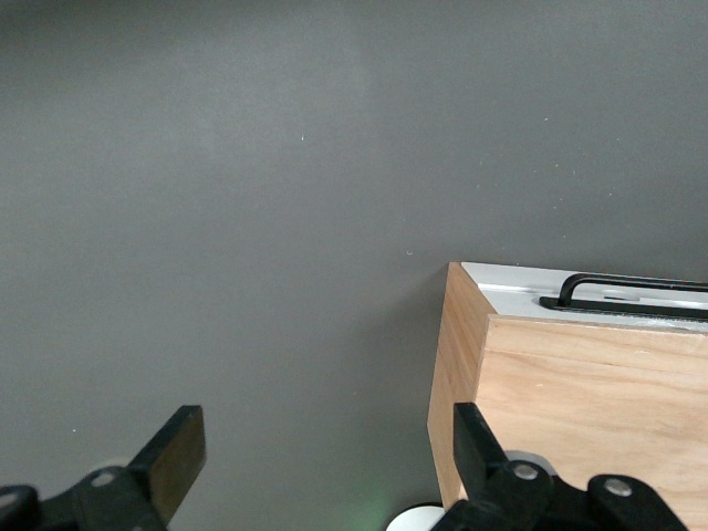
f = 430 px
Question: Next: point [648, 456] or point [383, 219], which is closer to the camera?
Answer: Point [648, 456]

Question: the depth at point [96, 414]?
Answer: Around 661 millimeters

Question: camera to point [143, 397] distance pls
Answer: Around 651 millimeters

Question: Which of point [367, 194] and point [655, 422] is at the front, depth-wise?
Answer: Point [655, 422]

